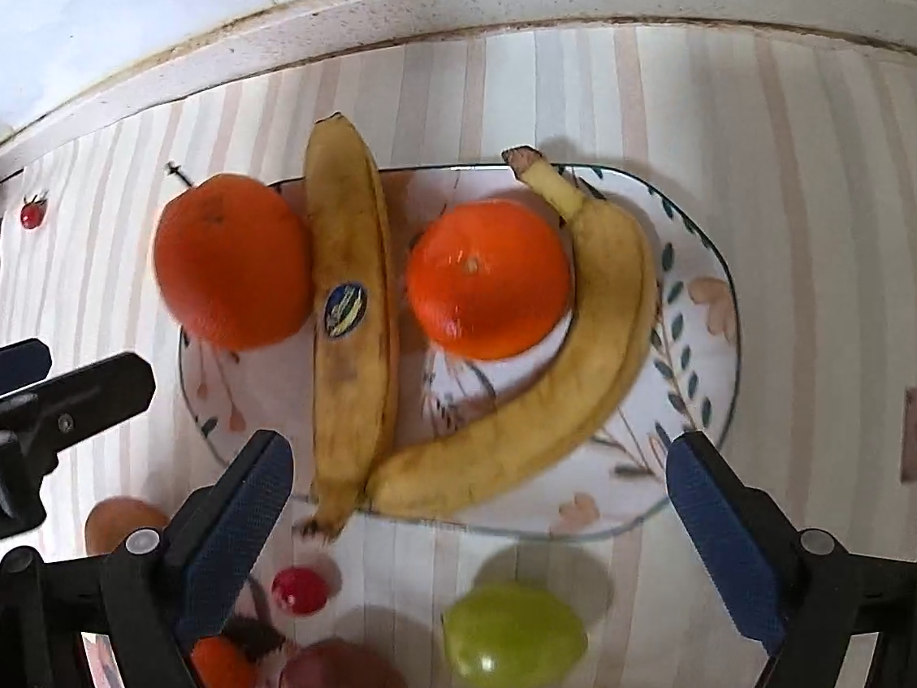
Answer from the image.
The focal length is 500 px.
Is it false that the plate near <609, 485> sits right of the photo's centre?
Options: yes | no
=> no
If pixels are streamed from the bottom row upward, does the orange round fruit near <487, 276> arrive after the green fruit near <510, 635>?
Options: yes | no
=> yes
